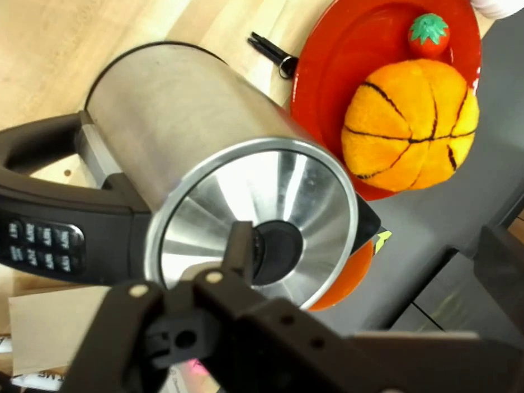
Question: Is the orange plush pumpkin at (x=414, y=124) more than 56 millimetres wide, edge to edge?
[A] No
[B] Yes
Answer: B

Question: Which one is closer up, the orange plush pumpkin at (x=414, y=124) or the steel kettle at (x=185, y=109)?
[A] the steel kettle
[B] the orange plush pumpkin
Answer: A

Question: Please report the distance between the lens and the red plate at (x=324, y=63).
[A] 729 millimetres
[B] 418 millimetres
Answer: B

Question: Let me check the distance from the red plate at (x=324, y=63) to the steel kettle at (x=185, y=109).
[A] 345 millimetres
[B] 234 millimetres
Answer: B

